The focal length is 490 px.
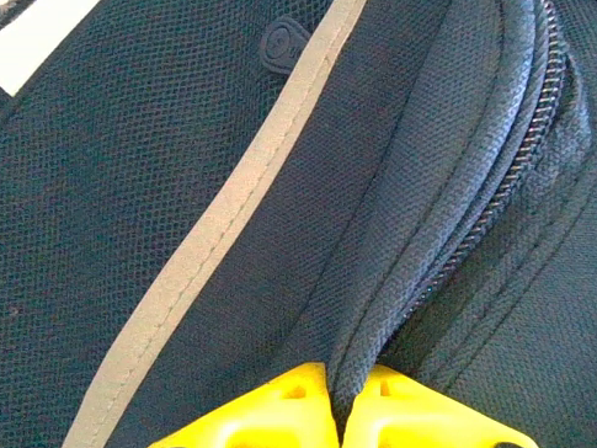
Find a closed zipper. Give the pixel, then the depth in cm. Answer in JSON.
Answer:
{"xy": [500, 197], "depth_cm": 8.1}

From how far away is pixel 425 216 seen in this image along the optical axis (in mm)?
77

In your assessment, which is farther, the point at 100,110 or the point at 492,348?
the point at 100,110

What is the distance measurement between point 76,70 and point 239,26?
47mm

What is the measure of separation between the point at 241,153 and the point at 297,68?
2.4cm

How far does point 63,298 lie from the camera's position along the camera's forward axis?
0.13 m

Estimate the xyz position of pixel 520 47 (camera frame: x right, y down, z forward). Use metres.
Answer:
(0.037, -0.029, 0.077)

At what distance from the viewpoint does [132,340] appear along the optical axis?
117 mm

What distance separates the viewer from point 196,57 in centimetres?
12.6

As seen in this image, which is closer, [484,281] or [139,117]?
[484,281]

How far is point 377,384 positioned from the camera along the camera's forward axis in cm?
8.2

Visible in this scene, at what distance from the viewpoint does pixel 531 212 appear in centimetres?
8.6

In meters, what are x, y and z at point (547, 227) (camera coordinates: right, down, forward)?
(0.046, 0.001, 0.086)

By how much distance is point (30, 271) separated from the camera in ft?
0.45

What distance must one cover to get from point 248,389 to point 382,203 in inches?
2.07

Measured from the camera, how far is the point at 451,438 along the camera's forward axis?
68 mm

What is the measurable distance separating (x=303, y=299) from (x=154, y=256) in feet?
0.13

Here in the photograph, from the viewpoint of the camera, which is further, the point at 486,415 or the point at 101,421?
the point at 101,421
